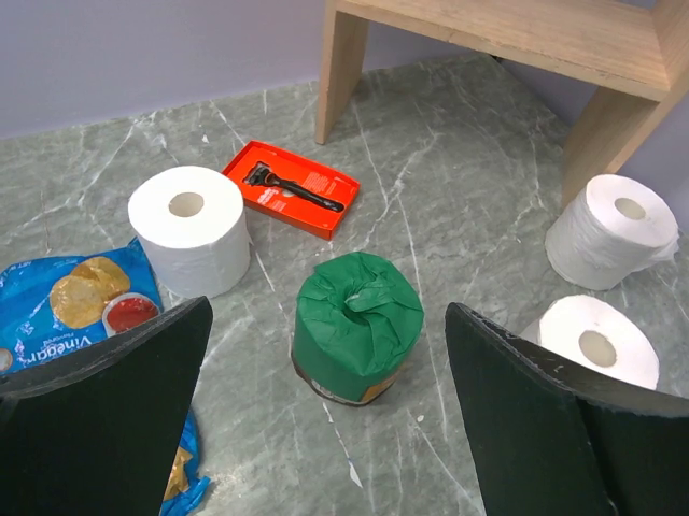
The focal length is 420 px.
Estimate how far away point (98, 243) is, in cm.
50.5
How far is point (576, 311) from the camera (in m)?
0.404
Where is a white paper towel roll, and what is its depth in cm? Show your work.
Pixel: (187, 219)
Edge pixels: (168, 170), (225, 291)
Size in the image = √((225 - 168)² + (291 - 170)²) = 134 px
True size ≈ 14.3 cm
Depth = focal length × true size / size in the image = 420 × 14.3 / 134 = 44.8 cm
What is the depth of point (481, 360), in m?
0.110
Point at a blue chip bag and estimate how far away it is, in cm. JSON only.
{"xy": [37, 335], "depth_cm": 39.4}
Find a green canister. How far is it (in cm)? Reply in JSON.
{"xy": [360, 311], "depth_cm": 36.7}
